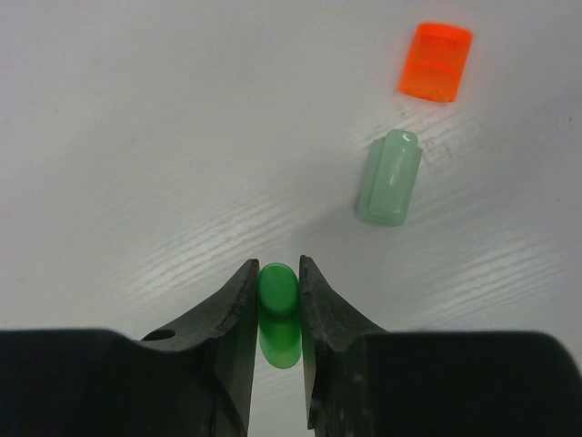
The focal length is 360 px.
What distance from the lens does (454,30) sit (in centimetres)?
16.0

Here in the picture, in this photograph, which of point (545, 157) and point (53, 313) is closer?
point (545, 157)

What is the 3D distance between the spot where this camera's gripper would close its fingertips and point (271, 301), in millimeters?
30

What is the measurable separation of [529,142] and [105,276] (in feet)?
0.79

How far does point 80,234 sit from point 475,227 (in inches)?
8.62

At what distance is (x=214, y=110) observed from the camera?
7.53 inches

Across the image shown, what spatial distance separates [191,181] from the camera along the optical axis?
0.647ft

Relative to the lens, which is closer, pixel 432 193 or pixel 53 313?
pixel 432 193

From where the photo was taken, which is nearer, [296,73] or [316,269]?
[316,269]

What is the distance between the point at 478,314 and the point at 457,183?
0.225 feet

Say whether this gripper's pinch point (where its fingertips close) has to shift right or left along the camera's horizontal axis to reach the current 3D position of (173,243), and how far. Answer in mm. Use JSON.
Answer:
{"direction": "left", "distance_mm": 62}

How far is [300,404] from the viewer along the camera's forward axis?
0.20m

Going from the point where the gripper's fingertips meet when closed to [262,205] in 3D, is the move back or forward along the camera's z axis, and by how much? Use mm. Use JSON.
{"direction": "forward", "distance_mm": 44}

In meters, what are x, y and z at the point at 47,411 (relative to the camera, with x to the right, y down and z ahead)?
(-0.021, 0.016, 0.030)

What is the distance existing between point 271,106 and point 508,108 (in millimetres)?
117

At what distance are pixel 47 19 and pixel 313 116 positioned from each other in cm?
16.0

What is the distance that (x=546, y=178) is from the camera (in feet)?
0.57

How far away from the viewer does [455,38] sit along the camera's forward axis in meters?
0.16

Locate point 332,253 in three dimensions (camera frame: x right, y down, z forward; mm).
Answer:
(21, 17, 191)

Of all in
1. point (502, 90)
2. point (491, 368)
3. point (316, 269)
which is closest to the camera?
point (491, 368)

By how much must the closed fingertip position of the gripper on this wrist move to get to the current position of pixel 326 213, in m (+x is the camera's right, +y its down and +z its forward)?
(0.023, -0.023, 0.040)

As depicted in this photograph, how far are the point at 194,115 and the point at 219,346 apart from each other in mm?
157

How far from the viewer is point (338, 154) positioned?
0.18 metres

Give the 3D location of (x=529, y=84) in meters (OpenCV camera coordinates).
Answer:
(0.113, -0.065, 0.170)

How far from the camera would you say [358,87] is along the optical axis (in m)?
0.18

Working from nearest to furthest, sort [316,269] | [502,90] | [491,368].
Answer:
[491,368] < [316,269] < [502,90]

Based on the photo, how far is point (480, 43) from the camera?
6.71 inches
